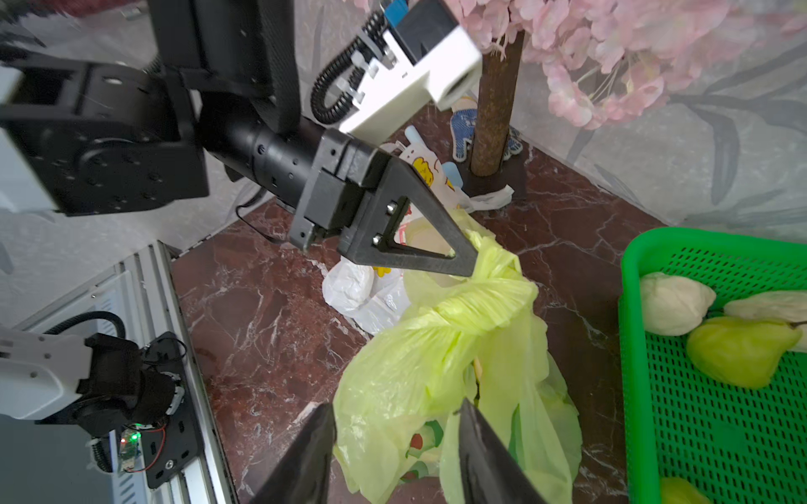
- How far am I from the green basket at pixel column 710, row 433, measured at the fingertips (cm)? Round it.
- 44 cm
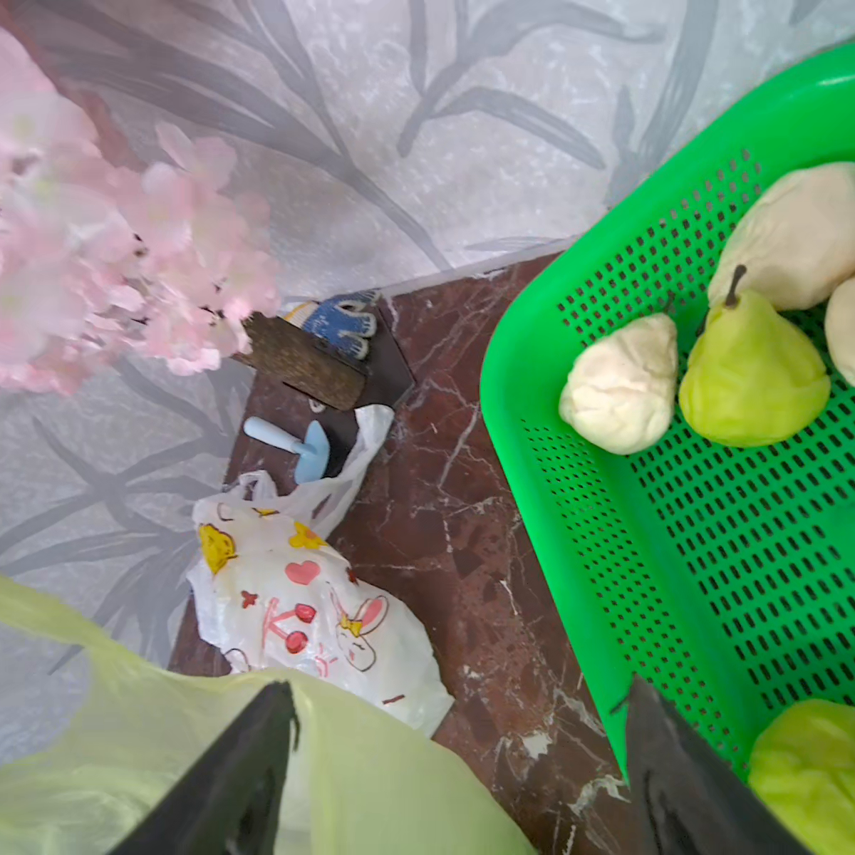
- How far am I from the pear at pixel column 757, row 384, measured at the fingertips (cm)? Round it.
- 23 cm
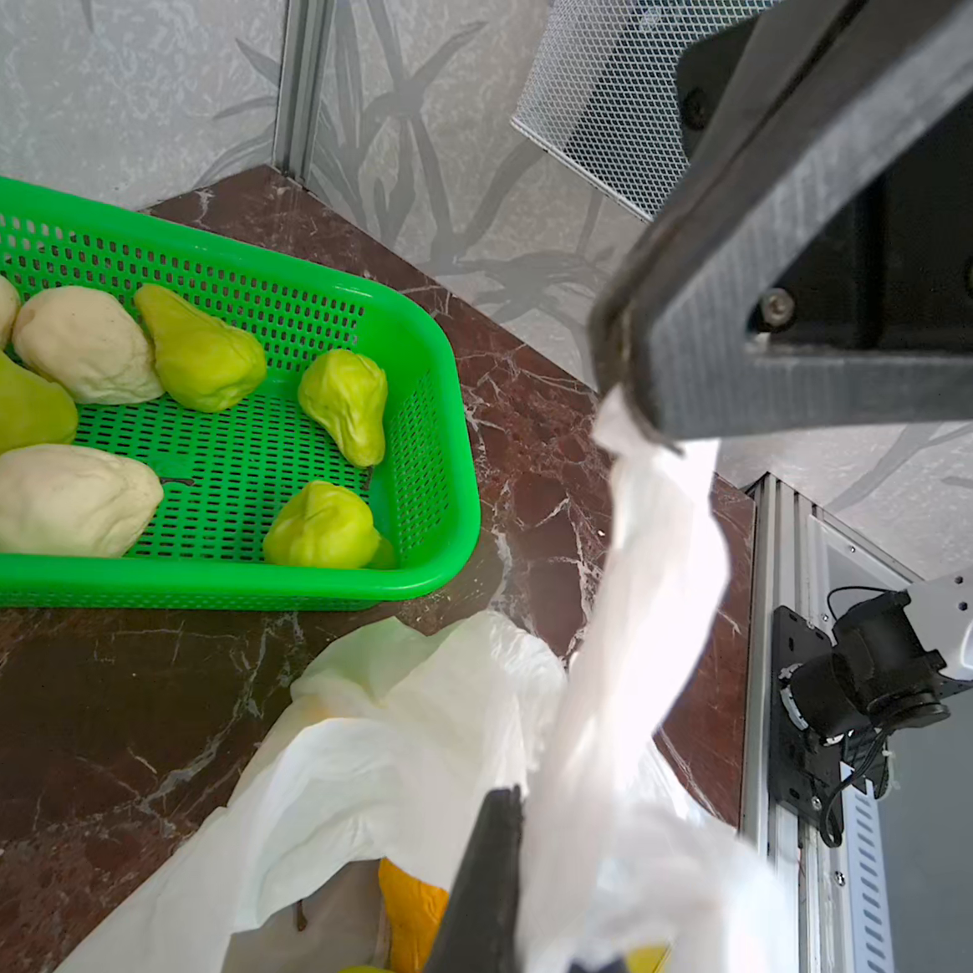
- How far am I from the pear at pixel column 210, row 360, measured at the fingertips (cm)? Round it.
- 39 cm
